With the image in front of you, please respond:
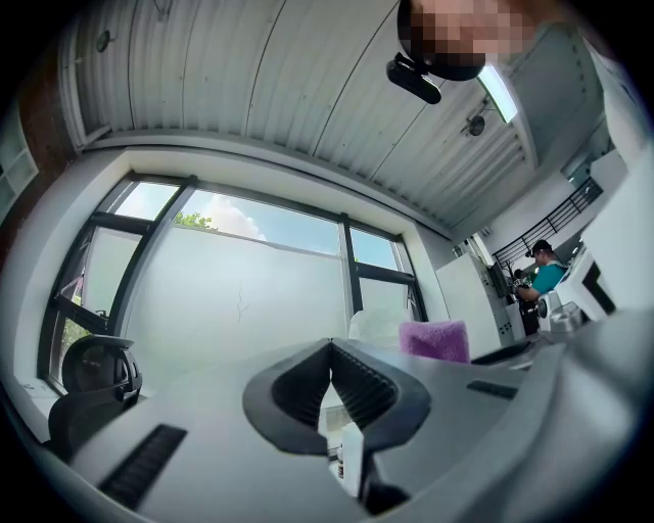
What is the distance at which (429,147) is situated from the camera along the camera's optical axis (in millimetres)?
1234

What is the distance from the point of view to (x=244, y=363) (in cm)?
75.2

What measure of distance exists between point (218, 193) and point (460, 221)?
348.4 cm

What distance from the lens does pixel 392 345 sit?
475 mm

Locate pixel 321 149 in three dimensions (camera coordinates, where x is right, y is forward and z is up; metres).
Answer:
(-0.063, 1.330, 1.116)

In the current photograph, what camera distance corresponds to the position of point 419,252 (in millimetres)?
1655

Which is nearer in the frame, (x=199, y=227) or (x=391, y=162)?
(x=199, y=227)

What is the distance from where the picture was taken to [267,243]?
1203 millimetres

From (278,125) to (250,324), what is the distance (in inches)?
65.84

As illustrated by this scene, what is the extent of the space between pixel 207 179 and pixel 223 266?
96.8 centimetres

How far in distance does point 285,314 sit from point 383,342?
2.340ft

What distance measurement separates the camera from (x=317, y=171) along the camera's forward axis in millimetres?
1339

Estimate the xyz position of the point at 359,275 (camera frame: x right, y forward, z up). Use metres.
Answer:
(0.285, 1.366, -0.126)

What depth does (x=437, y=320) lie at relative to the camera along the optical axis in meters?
1.284

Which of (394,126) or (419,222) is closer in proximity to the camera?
(394,126)

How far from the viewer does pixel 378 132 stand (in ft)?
3.843

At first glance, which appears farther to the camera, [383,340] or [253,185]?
[253,185]
